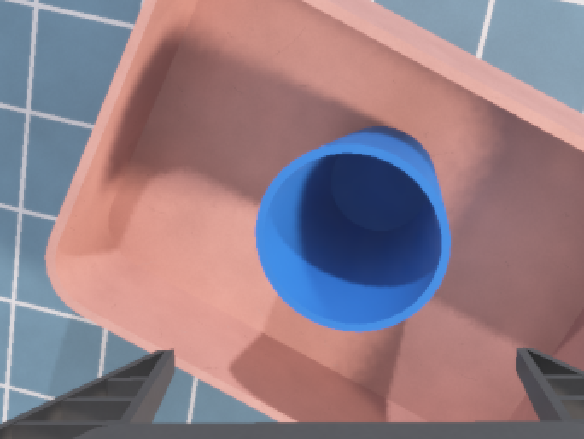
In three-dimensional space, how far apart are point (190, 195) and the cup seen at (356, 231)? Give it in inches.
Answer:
3.0 inches
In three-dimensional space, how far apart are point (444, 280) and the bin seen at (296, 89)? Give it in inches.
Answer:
4.0 inches
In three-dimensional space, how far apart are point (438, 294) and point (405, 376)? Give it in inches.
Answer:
1.7 inches
